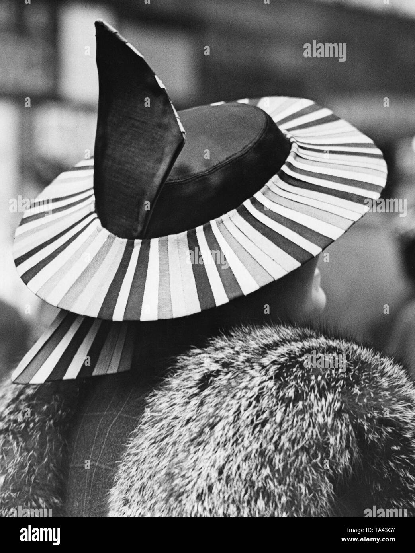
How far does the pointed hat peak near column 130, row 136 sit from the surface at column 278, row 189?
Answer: approx. 154mm
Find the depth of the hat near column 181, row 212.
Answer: approx. 877mm
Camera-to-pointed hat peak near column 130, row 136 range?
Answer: approx. 868mm
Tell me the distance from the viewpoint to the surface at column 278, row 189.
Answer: approx. 889mm
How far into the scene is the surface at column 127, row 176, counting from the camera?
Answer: approx. 878mm
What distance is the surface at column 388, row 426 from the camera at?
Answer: approx. 802mm
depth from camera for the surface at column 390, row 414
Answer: approx. 805mm
